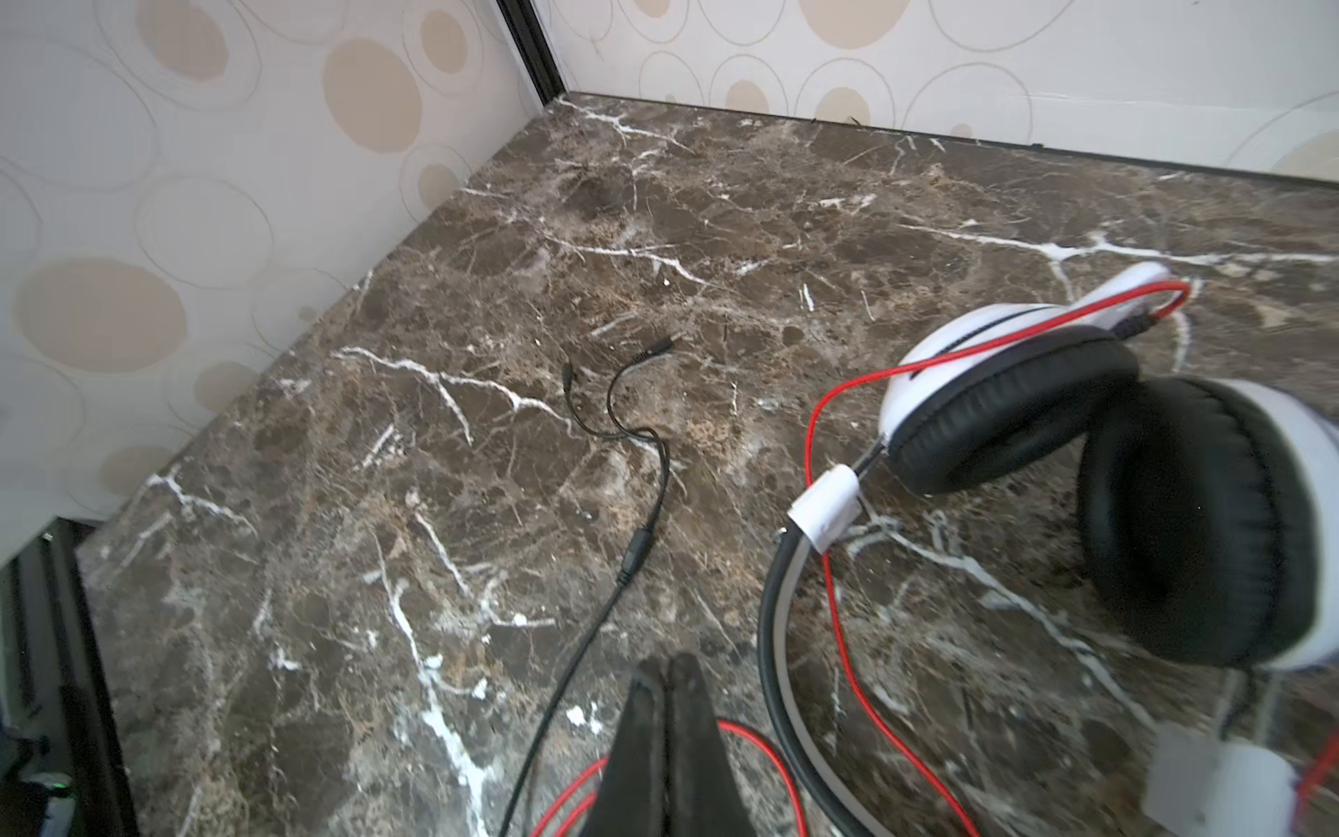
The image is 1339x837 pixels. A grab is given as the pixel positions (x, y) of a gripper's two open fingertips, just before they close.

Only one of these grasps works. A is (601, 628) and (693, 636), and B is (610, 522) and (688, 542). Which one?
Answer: B

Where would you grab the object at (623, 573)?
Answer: [[639, 489], [689, 513]]

